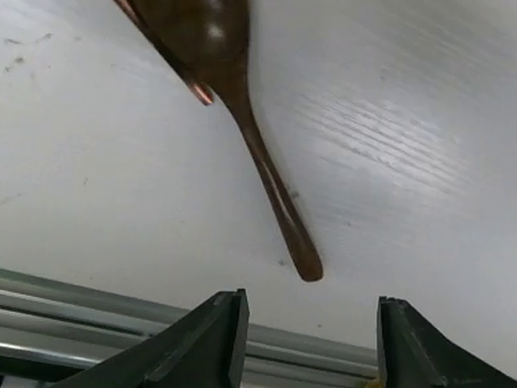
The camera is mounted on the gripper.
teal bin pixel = no teal bin visible
